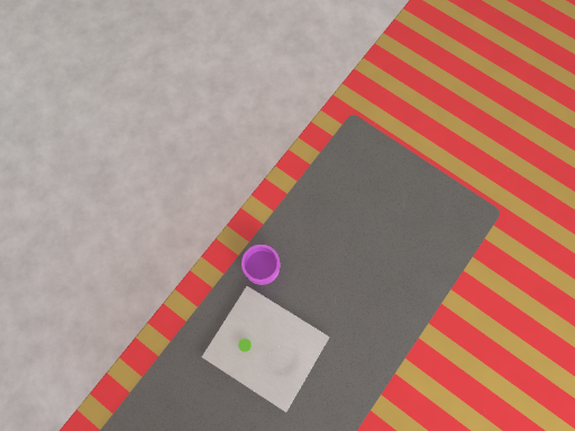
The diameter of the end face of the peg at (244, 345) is 0.7 in.
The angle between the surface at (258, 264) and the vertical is 90°.
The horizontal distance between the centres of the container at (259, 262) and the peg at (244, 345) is 4.4 in.
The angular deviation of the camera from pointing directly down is 16°.
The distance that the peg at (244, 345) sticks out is 0.4 in.
